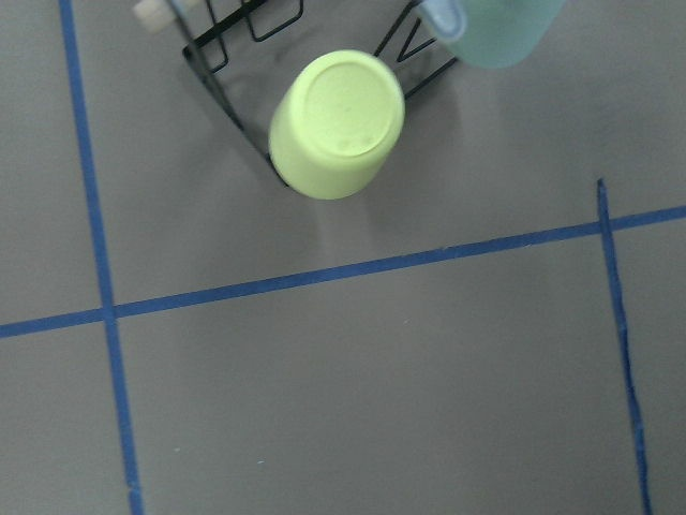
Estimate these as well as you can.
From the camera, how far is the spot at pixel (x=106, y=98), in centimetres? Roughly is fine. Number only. 39
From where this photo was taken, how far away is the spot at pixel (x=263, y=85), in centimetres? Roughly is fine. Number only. 39
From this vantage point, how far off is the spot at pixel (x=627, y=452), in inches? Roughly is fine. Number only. 16
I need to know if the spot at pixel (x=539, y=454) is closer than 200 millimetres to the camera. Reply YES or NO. NO
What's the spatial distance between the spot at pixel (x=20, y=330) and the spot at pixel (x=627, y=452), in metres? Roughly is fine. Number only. 0.50
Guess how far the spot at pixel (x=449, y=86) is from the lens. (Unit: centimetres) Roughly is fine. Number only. 41
